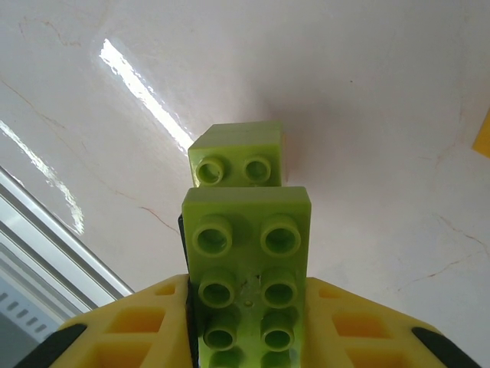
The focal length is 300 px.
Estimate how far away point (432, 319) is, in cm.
21.2
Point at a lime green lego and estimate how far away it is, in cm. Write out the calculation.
Position in the image: (247, 234)
Opposite edges: (191, 277), (305, 277)
Size in the image = 305 - 191 = 114 px
True size ≈ 3.1 cm
Distance = focal length × true size / size in the image = 300 × 3.1 / 114 = 8.2 cm
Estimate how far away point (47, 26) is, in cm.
16.8
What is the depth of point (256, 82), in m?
0.17
